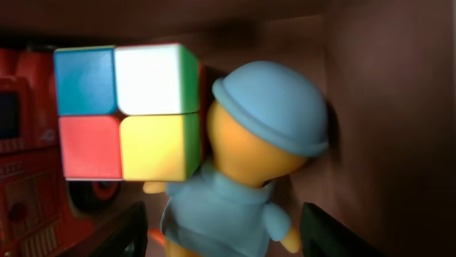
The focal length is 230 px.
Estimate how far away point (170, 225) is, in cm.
10.8
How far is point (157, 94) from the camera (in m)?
0.082
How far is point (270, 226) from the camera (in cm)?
10.6
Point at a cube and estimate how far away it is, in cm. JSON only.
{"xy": [160, 145], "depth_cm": 8.5}
